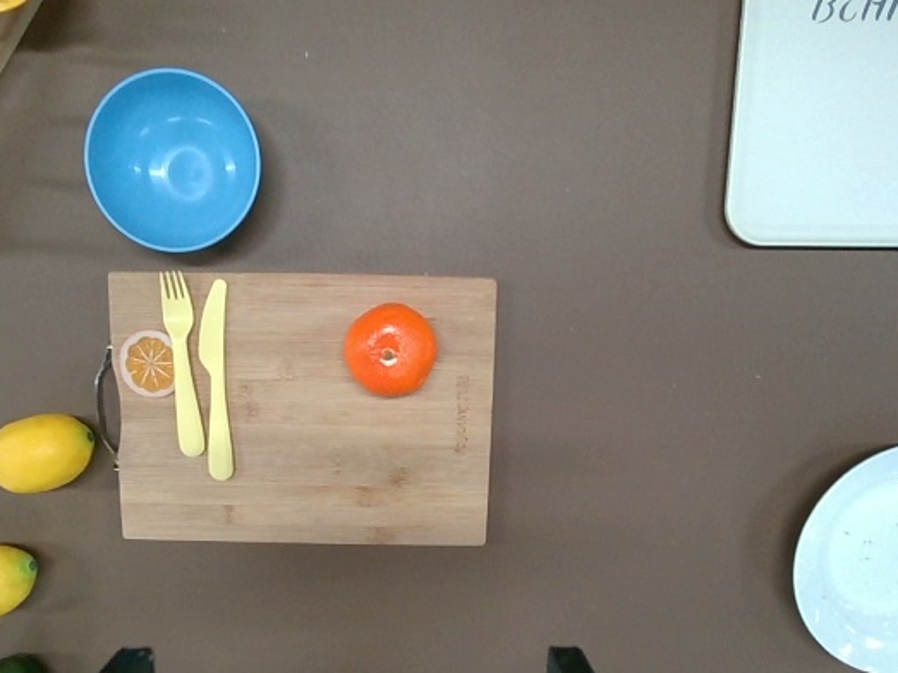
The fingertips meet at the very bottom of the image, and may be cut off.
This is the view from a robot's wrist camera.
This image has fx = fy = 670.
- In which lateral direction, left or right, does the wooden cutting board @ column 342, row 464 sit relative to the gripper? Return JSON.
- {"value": "left"}
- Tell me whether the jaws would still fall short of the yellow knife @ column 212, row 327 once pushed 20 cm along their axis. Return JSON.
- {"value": true}
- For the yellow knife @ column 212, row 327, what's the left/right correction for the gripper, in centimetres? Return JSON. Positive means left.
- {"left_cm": 14.5}
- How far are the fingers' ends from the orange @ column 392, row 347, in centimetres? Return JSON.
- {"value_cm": 36.9}
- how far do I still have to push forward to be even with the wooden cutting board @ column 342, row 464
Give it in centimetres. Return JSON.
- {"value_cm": 42.2}
